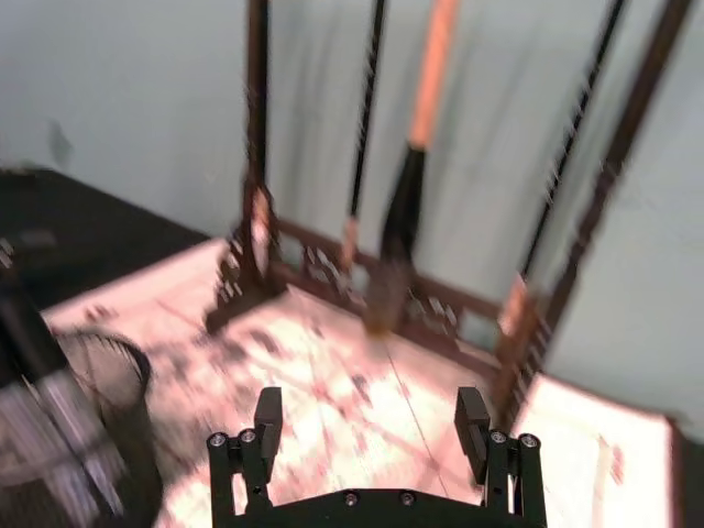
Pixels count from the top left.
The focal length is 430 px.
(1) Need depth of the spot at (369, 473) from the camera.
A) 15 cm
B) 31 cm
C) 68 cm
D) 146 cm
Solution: B
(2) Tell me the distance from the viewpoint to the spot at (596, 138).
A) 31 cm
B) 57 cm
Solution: A
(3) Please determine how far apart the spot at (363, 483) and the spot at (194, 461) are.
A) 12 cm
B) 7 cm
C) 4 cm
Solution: A
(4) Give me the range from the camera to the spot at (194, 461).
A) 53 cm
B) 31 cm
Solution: B
